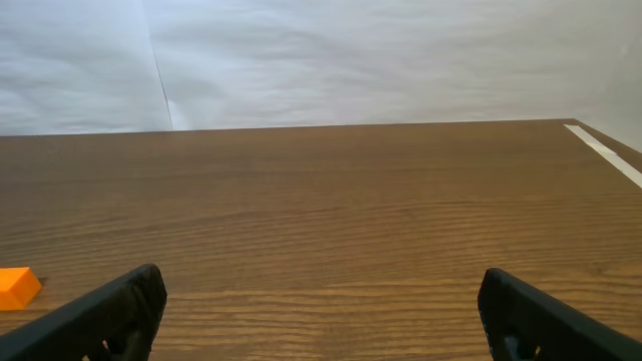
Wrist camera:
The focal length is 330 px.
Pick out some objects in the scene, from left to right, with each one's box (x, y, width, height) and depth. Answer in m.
- orange cube: [0, 267, 42, 44], 0.286 m
- white tape strip: [565, 125, 77, 63], 0.516 m

